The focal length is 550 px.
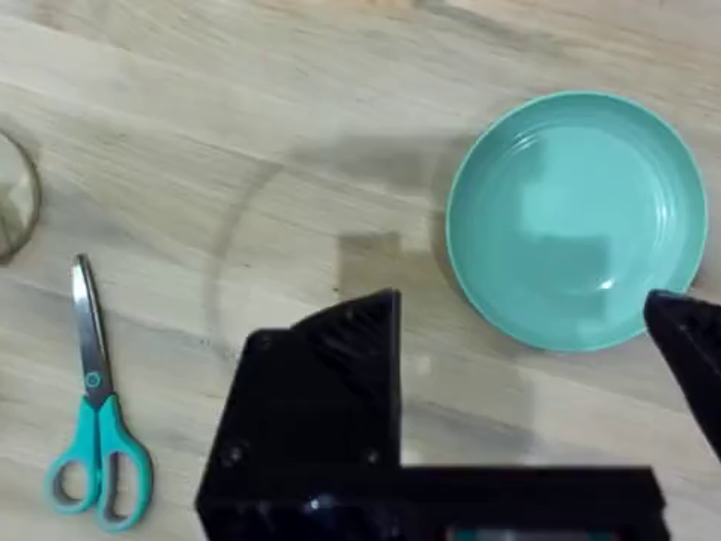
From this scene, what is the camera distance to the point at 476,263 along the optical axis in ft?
1.27

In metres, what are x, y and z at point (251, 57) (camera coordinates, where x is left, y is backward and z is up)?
(0.077, -0.398, 0.151)

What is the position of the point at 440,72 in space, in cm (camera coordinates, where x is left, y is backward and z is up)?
(-5.7, -38.6, 14.0)

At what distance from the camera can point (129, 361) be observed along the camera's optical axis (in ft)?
1.41

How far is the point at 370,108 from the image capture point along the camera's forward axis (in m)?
0.39

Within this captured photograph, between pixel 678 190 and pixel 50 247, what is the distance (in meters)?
0.46

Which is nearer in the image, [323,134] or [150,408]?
[323,134]

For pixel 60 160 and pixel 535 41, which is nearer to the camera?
pixel 535 41

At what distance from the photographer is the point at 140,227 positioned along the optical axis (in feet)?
1.37

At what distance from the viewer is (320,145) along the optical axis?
0.40 m

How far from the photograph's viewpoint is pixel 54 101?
16.34 inches

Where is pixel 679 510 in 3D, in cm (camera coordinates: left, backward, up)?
(-24.3, -39.8, -18.2)

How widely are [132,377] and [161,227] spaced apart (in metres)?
0.12

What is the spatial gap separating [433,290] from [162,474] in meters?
0.25

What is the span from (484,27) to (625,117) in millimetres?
116

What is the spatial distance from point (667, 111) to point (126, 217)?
0.40 m

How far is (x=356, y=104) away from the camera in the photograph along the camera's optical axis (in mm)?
394

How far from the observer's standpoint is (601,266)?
15.06 inches

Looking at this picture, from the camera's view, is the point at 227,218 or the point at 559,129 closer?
the point at 559,129

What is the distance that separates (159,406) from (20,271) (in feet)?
0.48

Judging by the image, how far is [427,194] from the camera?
0.40 m
